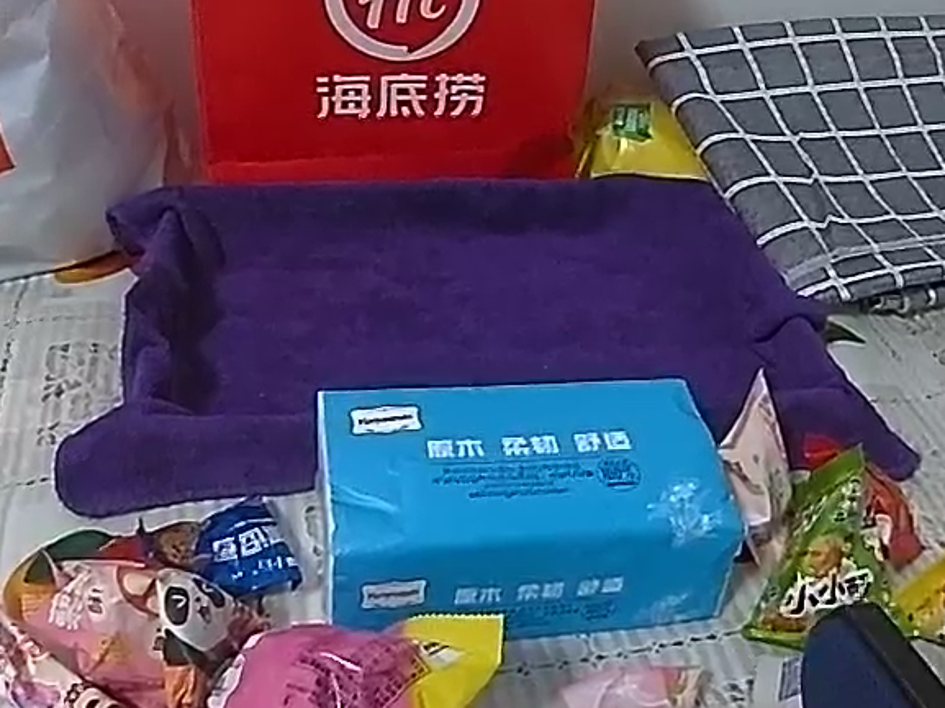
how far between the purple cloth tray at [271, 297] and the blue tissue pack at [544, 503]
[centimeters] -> roughly 23.9 cm
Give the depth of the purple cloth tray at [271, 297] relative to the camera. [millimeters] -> Estimated at 546 mm.
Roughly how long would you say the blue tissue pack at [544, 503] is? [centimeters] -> 15.1 cm end to end.
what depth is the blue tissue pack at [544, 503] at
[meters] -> About 0.354 m from the camera.
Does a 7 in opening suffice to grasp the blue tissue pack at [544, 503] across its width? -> Yes.
